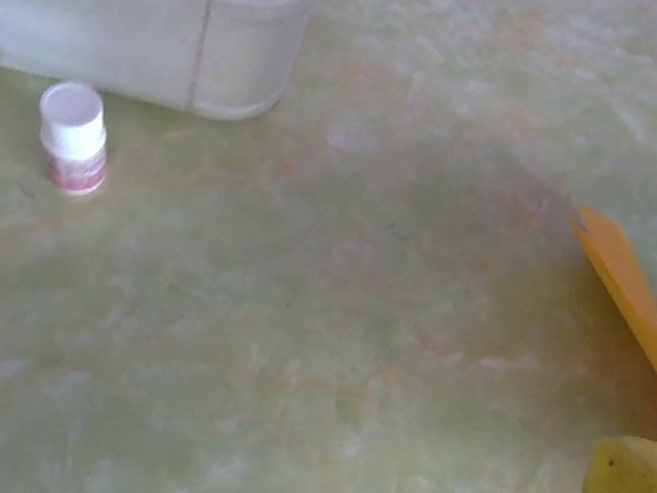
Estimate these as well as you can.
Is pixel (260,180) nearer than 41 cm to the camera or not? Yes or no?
Yes.
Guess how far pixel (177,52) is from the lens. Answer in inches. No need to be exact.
It's roughly 11 in from the lens.
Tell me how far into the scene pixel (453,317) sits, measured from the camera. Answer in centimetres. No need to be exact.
About 32 cm from the camera.
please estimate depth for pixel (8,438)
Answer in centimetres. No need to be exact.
Pixel (8,438) sits about 23 cm away.
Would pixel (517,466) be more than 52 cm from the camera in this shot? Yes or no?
No.
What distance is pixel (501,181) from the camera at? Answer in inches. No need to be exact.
I'd estimate 15 in.
